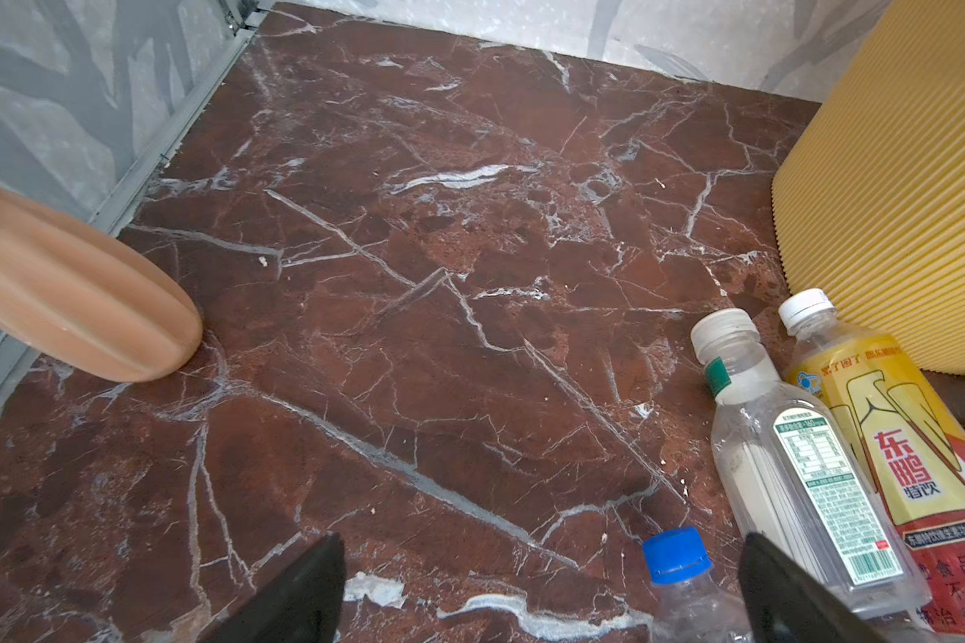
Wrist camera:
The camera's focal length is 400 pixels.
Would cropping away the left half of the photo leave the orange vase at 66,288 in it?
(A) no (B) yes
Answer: (A)
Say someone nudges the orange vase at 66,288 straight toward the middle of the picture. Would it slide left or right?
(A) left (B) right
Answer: (B)
